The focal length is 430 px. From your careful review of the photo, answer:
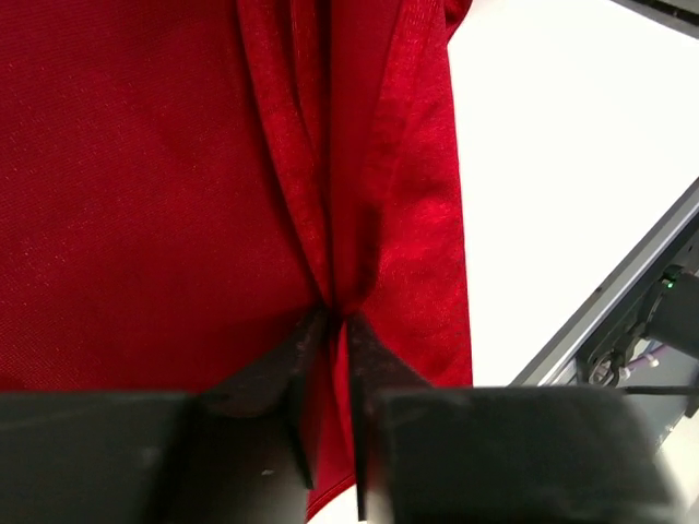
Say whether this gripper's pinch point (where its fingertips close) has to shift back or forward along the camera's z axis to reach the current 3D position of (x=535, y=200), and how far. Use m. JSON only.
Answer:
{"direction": "forward", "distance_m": 0.061}

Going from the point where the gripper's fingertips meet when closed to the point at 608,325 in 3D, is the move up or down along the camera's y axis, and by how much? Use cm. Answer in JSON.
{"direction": "down", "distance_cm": 3.0}

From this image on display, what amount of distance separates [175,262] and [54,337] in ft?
0.111

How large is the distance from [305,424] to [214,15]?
0.096 metres

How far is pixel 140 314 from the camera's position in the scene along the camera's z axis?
0.374 feet

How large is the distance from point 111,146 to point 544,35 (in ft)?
0.533

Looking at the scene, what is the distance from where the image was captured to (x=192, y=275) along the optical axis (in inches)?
4.65

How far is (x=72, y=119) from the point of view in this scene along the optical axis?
0.297 ft

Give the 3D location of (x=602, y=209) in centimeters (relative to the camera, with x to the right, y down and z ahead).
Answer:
(15.2, -3.6, 25.8)

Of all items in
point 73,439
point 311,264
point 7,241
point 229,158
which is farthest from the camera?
point 311,264

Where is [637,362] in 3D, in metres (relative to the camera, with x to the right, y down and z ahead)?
(0.274, 0.091, 0.407)

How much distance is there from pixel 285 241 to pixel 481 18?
4.03 inches

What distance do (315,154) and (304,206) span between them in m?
0.016

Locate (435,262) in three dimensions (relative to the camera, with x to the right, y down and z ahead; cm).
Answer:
(3.0, -0.2, 15.7)

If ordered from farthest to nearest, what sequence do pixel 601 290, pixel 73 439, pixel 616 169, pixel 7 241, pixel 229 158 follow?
pixel 601 290 > pixel 616 169 > pixel 229 158 > pixel 7 241 > pixel 73 439

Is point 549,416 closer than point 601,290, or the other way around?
point 549,416

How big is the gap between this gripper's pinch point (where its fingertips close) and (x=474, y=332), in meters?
0.104

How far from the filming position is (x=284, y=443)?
0.069m

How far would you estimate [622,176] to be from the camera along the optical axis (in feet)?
0.840

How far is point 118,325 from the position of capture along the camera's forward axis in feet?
0.367

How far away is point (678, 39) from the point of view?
0.760 feet

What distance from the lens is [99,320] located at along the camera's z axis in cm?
10.9

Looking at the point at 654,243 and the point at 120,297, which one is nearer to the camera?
the point at 120,297

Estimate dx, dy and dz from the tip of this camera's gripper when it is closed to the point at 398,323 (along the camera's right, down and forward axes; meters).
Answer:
(0.023, 0.004, 0.009)

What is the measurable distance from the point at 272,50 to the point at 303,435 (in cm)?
9.3

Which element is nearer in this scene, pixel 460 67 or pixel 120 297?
pixel 120 297

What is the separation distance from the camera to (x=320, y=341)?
13.0 cm
